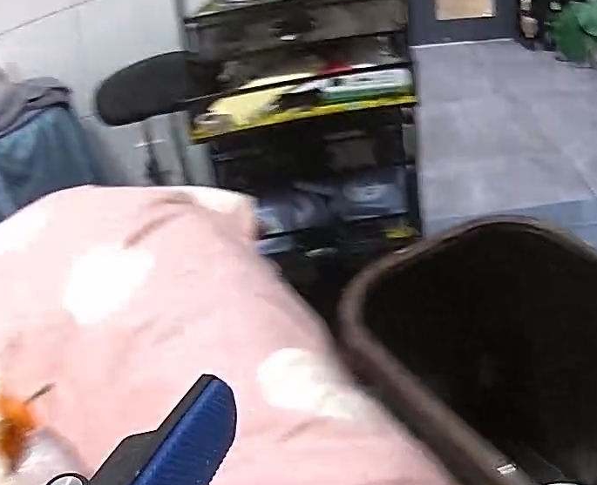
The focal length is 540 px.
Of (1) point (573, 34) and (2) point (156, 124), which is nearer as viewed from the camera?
(2) point (156, 124)

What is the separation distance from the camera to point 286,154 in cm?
89.9

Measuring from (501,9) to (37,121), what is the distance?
12.878 ft

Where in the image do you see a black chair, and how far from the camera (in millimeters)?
(140, 95), 1110 millimeters

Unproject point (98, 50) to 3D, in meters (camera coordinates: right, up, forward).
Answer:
(-0.546, 0.475, 1.261)

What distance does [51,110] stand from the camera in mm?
1096

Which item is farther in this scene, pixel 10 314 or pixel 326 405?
pixel 10 314

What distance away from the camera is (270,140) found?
89.1 cm

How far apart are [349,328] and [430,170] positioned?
76.69 inches

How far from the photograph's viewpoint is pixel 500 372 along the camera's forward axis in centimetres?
51.0

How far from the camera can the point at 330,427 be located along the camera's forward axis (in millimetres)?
238

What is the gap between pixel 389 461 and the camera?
8.70 inches

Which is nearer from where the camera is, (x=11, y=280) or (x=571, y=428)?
(x=11, y=280)

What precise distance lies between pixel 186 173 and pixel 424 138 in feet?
5.206

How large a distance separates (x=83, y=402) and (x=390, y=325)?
0.249m

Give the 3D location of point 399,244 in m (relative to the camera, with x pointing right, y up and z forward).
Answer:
(0.156, -0.003, 0.821)

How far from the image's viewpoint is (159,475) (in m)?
0.086

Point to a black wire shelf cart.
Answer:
(310, 130)

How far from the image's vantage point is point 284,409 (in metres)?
0.250
